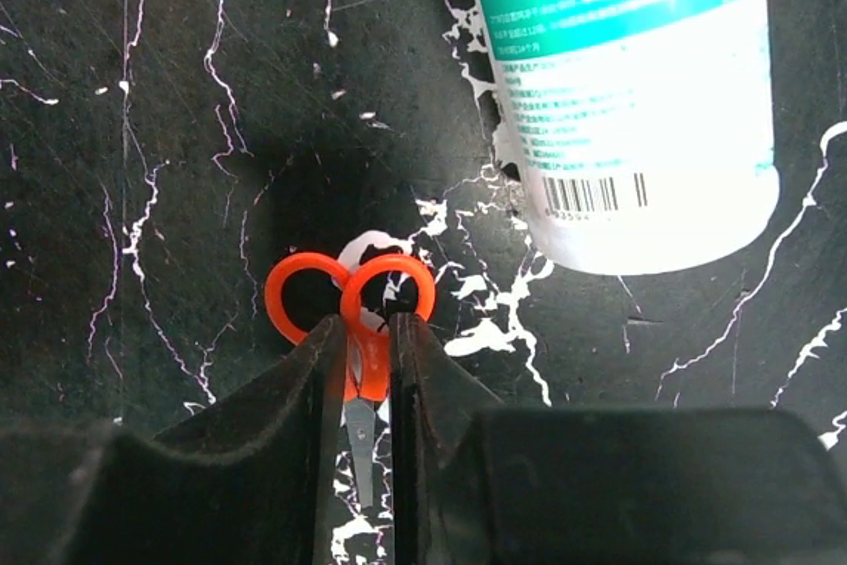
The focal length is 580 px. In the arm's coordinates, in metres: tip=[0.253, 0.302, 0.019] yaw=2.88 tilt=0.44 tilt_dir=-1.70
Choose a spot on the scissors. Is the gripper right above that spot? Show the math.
Scissors: at (351, 299)
Where the gripper would land: (368, 315)
Error right in the picture ≈ -0.004 m
Error up in the picture ≈ 0.006 m
Picture right, in the arm's axes = (cos(yaw), sin(yaw)) = (cos(2.88), sin(2.88)) = (-0.966, 0.259)
Picture up, in the arm's axes = (-sin(yaw), cos(yaw)) = (-0.259, -0.966)
Move = error right × picture right + error up × picture up = -0.004 × (-0.966, 0.259) + 0.006 × (-0.259, -0.966) = (0.002, -0.007) m
Goal = tip + move = (0.253, 0.302) + (0.002, -0.007) = (0.255, 0.295) m
Distance to move = √(0.002² + (-0.007)²) = 0.007 m
Lined up (within 0.02 m)? 0.007 < 0.02, so yes
